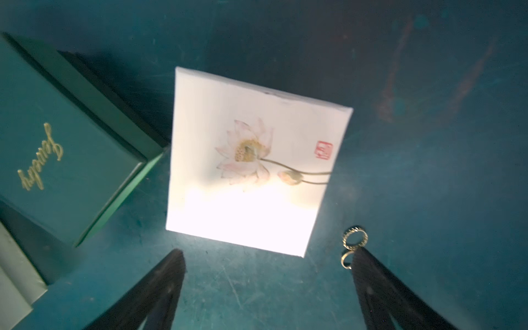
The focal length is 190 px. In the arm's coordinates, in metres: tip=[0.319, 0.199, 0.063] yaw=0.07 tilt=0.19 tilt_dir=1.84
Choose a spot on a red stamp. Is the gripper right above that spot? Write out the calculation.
Red stamp: pixel (323, 148)
Going straight down, the gripper lands at: (265, 241)
Offset right in the picture ~ 0.030 m
Offset up in the picture ~ 0.054 m
Picture right, in the arm's axes = (cos(yaw), sin(yaw)) = (cos(0.07), sin(0.07)) = (0.998, 0.070)
Picture up, in the arm's axes = (-sin(yaw), cos(yaw)) = (-0.070, 0.998)
Move = offset right * picture right + offset up * picture up = 0.030 * (0.998, 0.070) + 0.054 * (-0.070, 0.998) = (0.026, 0.056) m
New position = tip + move = (0.319, 0.199) + (0.026, 0.056) = (0.345, 0.255) m
Distance to move = sqrt(0.026**2 + 0.056**2) = 0.062 m
Lined up (within 0.02 m)? 0.062 >= 0.02, so no
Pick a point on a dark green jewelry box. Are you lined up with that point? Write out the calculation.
Dark green jewelry box: pixel (79, 148)
Going straight down, the gripper lands at: (265, 241)
Offset right in the picture ~ -0.101 m
Offset up in the picture ~ 0.051 m
Picture right, in the arm's axes = (cos(yaw), sin(yaw)) = (cos(0.07), sin(0.07)) = (0.998, 0.070)
Picture up, in the arm's axes = (-sin(yaw), cos(yaw)) = (-0.070, 0.998)
Move = offset right * picture right + offset up * picture up = -0.101 * (0.998, 0.070) + 0.051 * (-0.070, 0.998) = (-0.104, 0.044) m
New position = tip + move = (0.319, 0.199) + (-0.104, 0.044) = (0.215, 0.243) m
Distance to move = sqrt((-0.104)**2 + 0.044**2) = 0.113 m
Lined up (within 0.02 m)? 0.113 >= 0.02, so no
